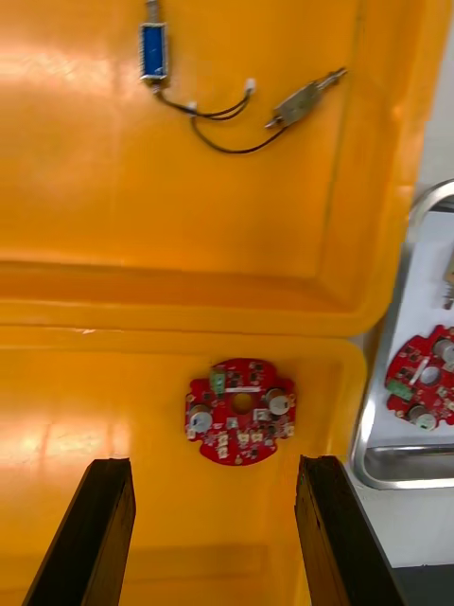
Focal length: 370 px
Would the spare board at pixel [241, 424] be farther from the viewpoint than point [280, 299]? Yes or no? yes
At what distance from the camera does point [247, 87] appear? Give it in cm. 24.2 cm
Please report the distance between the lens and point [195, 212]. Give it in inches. 10.3 in
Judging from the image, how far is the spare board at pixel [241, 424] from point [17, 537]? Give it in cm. 22.1 cm
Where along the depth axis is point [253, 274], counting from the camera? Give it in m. 0.279 m
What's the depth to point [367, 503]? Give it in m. 0.363 m
